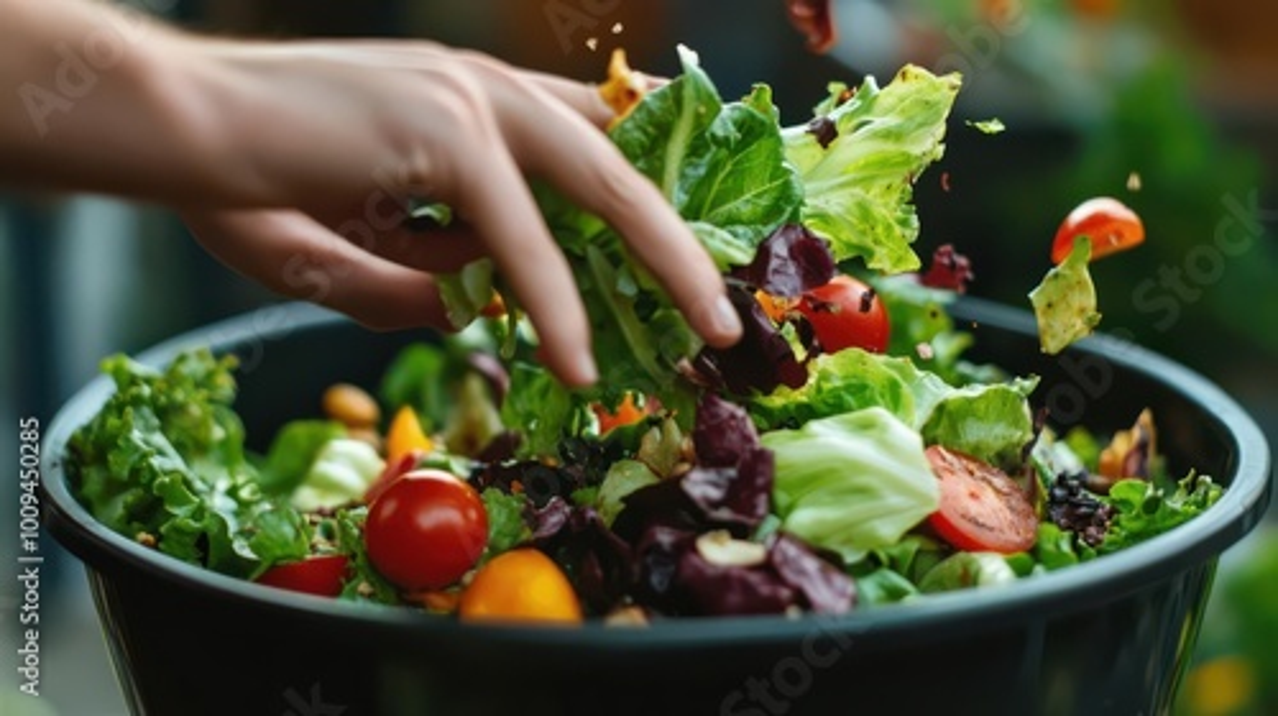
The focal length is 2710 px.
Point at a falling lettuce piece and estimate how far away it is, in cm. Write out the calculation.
Location: (714, 159)
Endpoints: (658, 90), (770, 231)
Apparent size = sqrt((770 - 658)**2 + (231 - 90)**2) = 180 px
Physical size ~ 4.5 cm
Distance = focal length * physical size / apparent size = 2710 * 4.5 / 180 = 67.8 cm
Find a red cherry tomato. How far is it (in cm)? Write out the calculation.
Location: (425, 530)
Endpoints: (374, 566), (476, 492)
Apparent size = sqrt((476 - 374)**2 + (566 - 492)**2) = 126 px
Physical size ~ 3.1 cm
Distance = focal length * physical size / apparent size = 2710 * 3.1 / 126 = 66.7 cm
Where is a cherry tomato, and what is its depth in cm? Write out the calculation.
Location: (520, 589)
Endpoints: (463, 591), (576, 594)
Apparent size = sqrt((576 - 463)**2 + (594 - 591)**2) = 113 px
Physical size ~ 2.7 cm
Distance = focal length * physical size / apparent size = 2710 * 2.7 / 113 = 64.8 cm
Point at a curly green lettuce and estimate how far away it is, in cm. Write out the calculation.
Location: (182, 469)
Endpoints: (103, 361), (267, 566)
Apparent size = sqrt((267 - 103)**2 + (566 - 361)**2) = 263 px
Physical size ~ 7.4 cm
Distance = focal length * physical size / apparent size = 2710 * 7.4 / 263 = 76.3 cm
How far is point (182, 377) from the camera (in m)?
0.83
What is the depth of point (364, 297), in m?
0.75
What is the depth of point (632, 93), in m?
0.67
